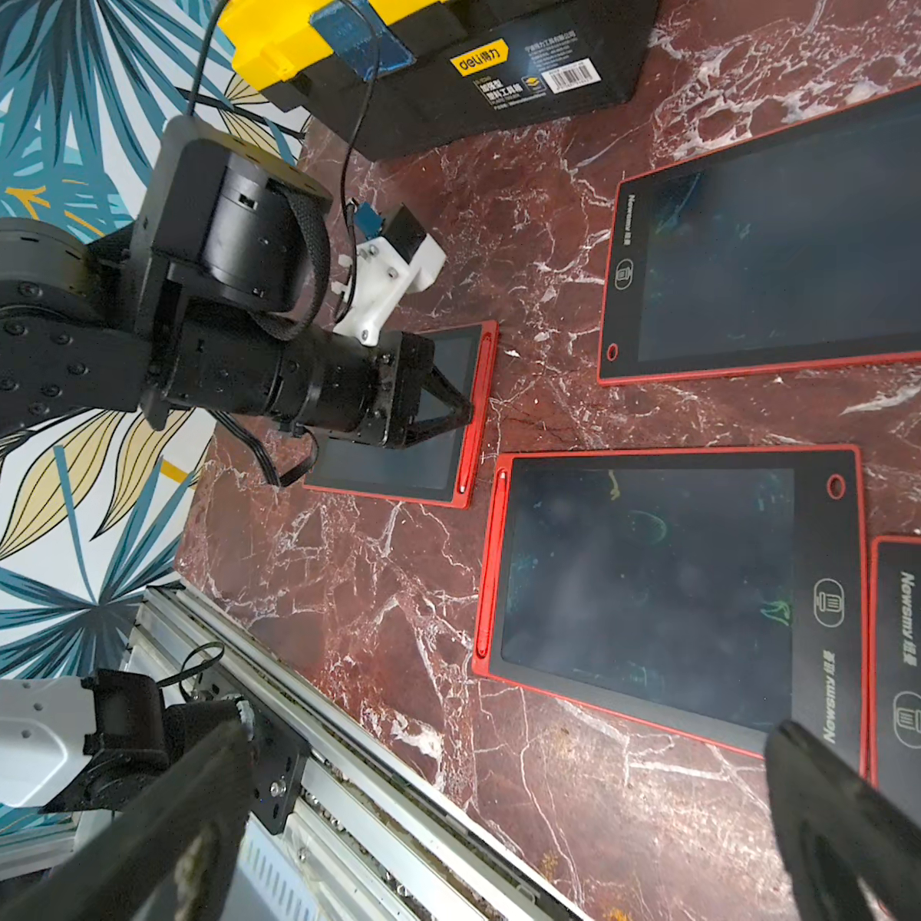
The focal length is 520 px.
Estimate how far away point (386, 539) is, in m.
0.440
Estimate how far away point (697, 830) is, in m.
0.260
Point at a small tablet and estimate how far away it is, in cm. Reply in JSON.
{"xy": [673, 570], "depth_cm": 29.1}
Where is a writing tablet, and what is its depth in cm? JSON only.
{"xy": [867, 235], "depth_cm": 27.0}
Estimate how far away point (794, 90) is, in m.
0.315
